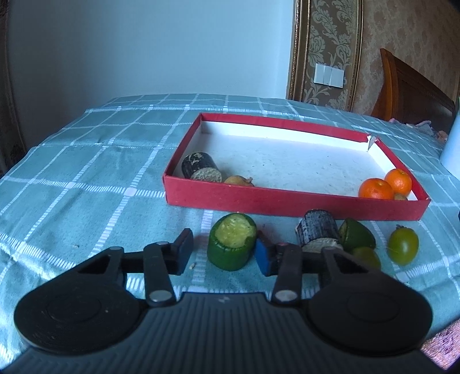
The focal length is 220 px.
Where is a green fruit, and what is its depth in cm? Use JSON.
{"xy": [364, 253], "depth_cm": 12.2}
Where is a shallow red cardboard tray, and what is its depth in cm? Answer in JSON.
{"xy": [182, 192], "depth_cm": 18.6}
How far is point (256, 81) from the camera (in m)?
0.807
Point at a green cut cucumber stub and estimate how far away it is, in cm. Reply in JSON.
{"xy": [232, 236], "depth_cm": 14.0}
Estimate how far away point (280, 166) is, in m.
0.265
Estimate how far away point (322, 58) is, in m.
0.723
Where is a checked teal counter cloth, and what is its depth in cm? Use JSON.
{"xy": [86, 191], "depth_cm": 21.0}
